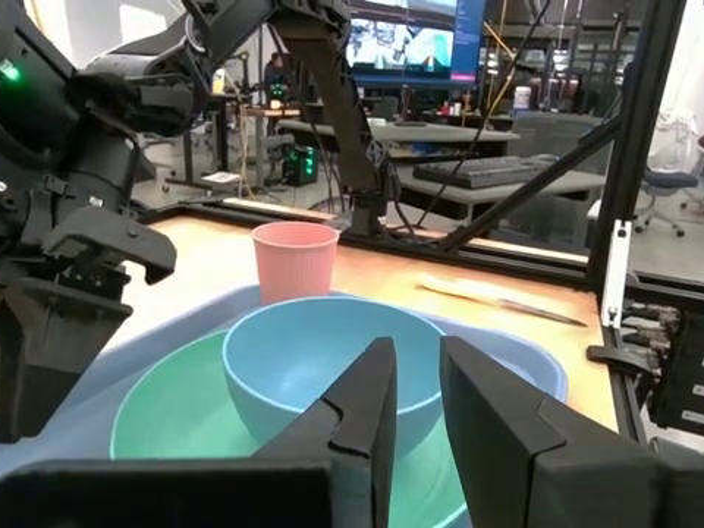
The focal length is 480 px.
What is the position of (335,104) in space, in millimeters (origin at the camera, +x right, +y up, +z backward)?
(-21, 209, -627)

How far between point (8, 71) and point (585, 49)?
4.880 meters

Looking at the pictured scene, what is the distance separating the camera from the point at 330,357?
36.6 centimetres

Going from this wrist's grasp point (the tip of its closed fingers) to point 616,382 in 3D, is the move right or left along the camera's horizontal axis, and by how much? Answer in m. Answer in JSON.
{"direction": "right", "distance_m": 0.238}

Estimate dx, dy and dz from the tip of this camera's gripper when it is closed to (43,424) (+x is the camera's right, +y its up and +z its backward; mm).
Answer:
(-177, -65, -145)

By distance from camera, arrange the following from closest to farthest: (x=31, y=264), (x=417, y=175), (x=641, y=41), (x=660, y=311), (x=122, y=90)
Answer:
(x=31, y=264) → (x=122, y=90) → (x=641, y=41) → (x=660, y=311) → (x=417, y=175)

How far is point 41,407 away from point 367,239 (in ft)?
1.886

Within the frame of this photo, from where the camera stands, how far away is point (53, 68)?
0.286 metres

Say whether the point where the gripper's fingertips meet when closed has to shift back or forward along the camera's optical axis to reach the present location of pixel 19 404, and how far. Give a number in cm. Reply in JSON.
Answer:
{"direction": "forward", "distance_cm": 13.8}

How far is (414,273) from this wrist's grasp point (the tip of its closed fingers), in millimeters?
584

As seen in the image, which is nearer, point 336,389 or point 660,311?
point 336,389

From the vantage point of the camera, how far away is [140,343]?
0.419m

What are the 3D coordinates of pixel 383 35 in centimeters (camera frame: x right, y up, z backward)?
(9.2, 65.2, -135.9)

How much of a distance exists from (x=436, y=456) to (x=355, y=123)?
47.0 centimetres

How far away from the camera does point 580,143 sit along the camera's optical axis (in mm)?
619

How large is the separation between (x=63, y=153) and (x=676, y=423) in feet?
2.572

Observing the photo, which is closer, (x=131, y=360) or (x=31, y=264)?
(x=31, y=264)

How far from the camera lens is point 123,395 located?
1.253 feet

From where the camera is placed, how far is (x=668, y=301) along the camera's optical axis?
623 mm

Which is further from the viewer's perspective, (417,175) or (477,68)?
(477,68)

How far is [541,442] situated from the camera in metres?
0.060

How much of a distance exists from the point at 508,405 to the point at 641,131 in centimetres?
63.8

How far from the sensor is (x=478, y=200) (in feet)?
3.075

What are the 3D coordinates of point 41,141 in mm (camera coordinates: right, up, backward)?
(-182, 72, -284)

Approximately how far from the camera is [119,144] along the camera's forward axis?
1.052 feet

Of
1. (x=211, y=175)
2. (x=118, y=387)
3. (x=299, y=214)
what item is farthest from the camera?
(x=211, y=175)

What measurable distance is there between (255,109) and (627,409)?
4997 mm
